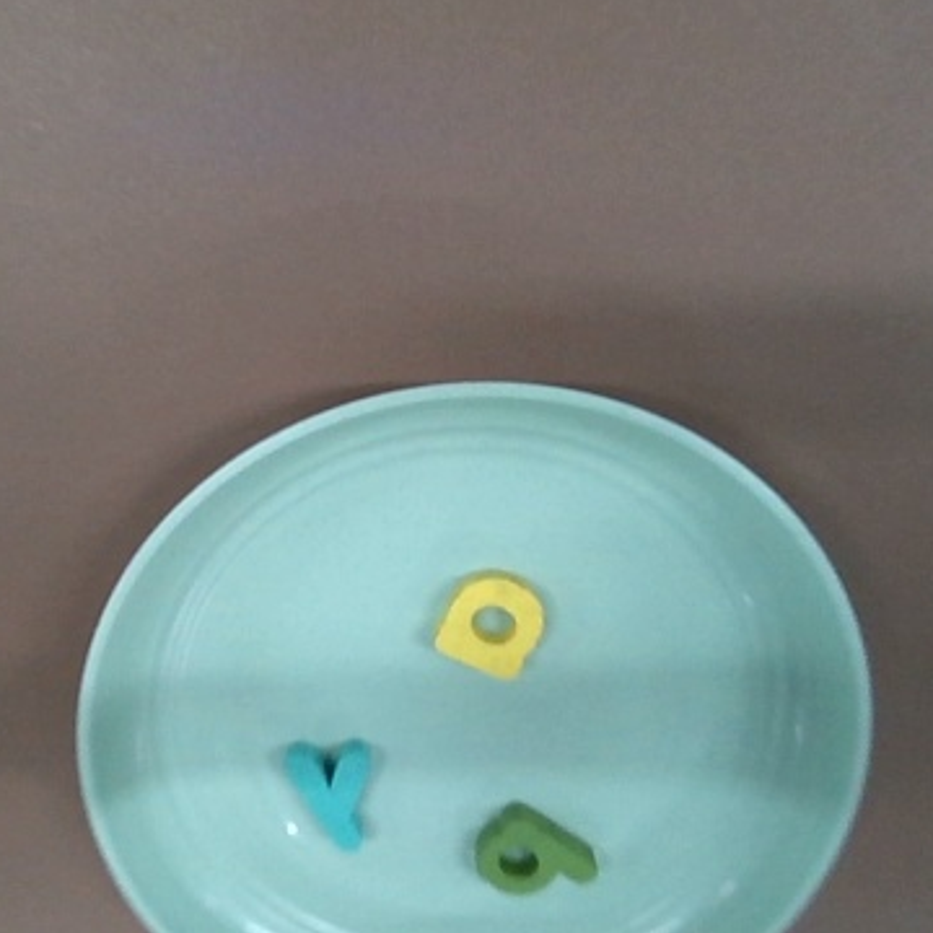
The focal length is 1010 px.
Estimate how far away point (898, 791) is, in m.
0.281
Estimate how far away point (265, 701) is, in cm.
27.1
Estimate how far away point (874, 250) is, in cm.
22.6
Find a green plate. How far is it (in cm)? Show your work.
Position in the image: (688, 636)
Endpoints: (79, 725), (872, 725)
Span in the image = 872 − 79 = 793 px
True span ≈ 19.7 cm
Distance = focal length × true span ÷ span in the image = 1010 × 19.7 ÷ 793 = 25.1 cm
